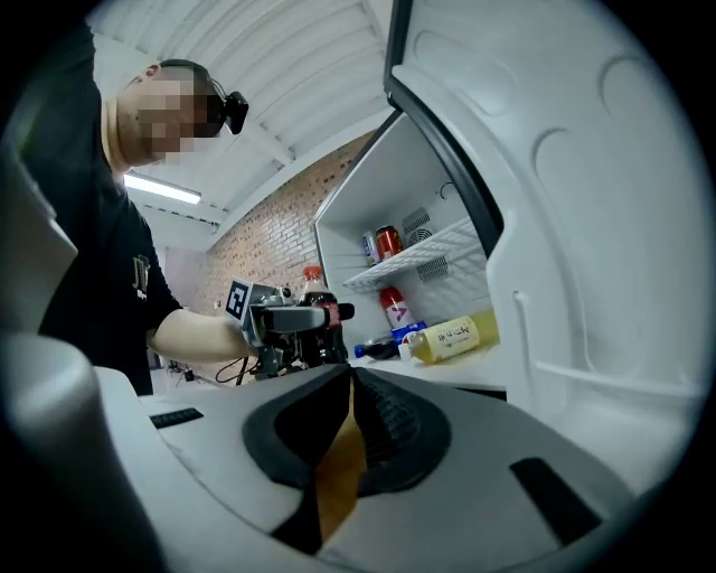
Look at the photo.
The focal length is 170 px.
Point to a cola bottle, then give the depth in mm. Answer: (313, 299), 239 mm
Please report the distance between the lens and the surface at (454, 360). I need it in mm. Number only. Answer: 252
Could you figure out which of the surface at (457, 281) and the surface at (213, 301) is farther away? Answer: surface at (213, 301)
